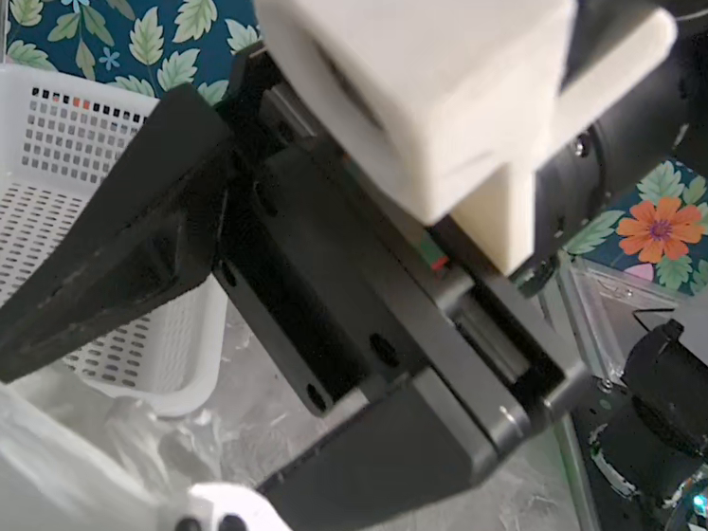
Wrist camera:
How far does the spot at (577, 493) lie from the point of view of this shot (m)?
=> The spot at (577, 493) sits about 0.599 m away.
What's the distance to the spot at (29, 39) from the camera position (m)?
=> Roughly 0.749 m from the viewpoint.
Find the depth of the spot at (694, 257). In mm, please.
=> Around 922 mm.
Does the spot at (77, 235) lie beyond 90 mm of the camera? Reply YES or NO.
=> YES.
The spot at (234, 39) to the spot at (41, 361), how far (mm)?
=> 669 mm
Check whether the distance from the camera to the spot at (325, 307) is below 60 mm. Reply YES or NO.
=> NO.
